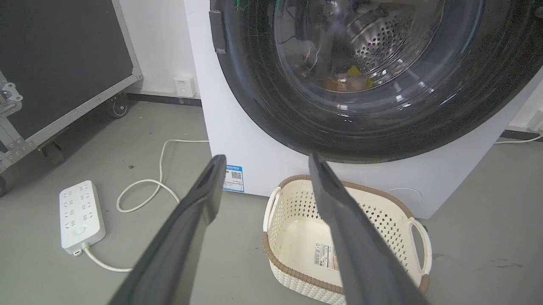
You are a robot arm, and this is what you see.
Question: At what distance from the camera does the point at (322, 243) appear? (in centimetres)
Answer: 53.9

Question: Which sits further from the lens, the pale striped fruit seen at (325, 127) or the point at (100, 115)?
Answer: No pale striped fruit in this image

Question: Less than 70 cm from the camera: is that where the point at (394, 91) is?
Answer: Yep

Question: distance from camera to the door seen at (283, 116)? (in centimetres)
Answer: 40.6

